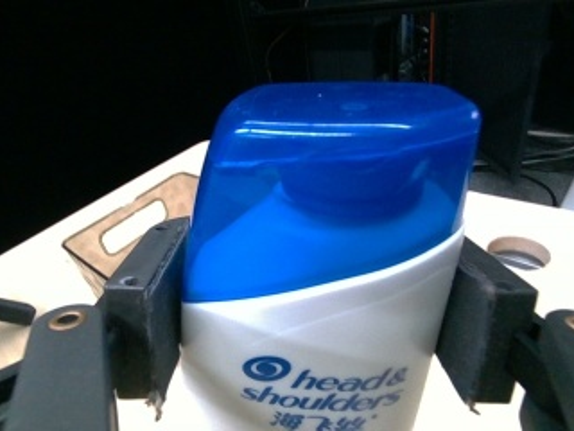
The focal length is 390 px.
Input: How distant is pixel column 17, row 221 from the blue cap @ column 339, row 169? Reply in plain English.
Output: Roughly 1.148 m.
Input: How distant is pixel column 182, row 76 from pixel column 547, row 18? Reply in plain English.
Output: Roughly 1.066 m.
Input: How distant is pixel column 325, row 49 from pixel column 88, row 90? Reply in plain English.
Output: Roughly 0.785 m.
Input: How distant is pixel column 273, row 351 from pixel column 361, row 273? Reply in plain English.
Output: Roughly 0.022 m.
